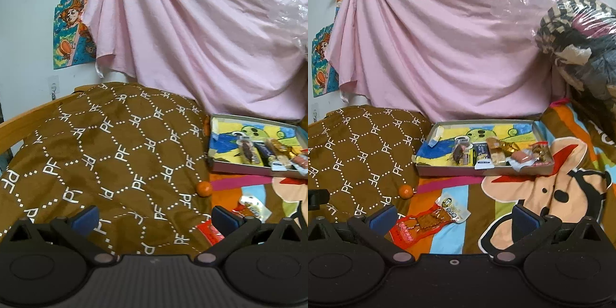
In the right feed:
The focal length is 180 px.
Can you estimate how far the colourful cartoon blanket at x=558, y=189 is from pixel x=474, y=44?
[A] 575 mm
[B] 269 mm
A

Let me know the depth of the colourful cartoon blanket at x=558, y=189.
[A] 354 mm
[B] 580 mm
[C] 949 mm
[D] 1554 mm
A

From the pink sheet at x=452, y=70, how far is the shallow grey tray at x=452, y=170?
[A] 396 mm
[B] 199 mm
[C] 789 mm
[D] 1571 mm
A

